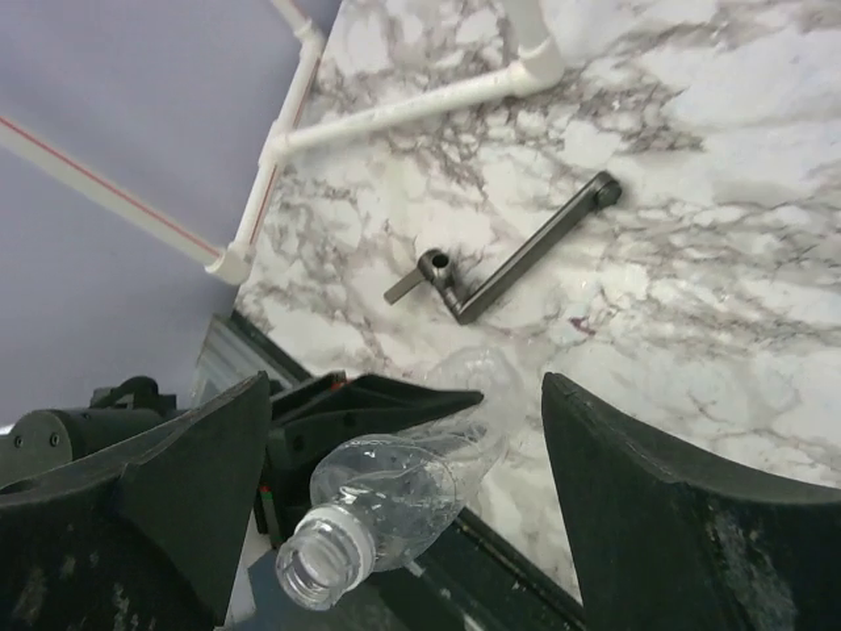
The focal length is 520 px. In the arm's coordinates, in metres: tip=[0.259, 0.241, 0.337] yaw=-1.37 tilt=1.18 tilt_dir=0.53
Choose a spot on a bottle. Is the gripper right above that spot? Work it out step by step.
Bottle: pixel (386, 492)
Where the gripper would land: (676, 404)
Gap right in the picture ≈ -0.044 m
Gap up in the picture ≈ -0.037 m
Picture right, in the arm's axes = (cos(yaw), sin(yaw)) = (cos(-1.37), sin(-1.37)) = (0.199, -0.980)
Picture up, in the arm's axes = (-sin(yaw), cos(yaw)) = (0.980, 0.199)
Move = gap right × picture right + gap up × picture up = -0.044 × (0.199, -0.980) + (-0.037) × (0.980, 0.199) = (-0.045, 0.036) m
Goal = tip + move = (0.259, 0.241) + (-0.045, 0.036) = (0.214, 0.277) m
Length of the move = √((-0.045)² + 0.036²) = 0.058 m
Lined up (within 0.02 m)? 0.058 ≥ 0.02, so no
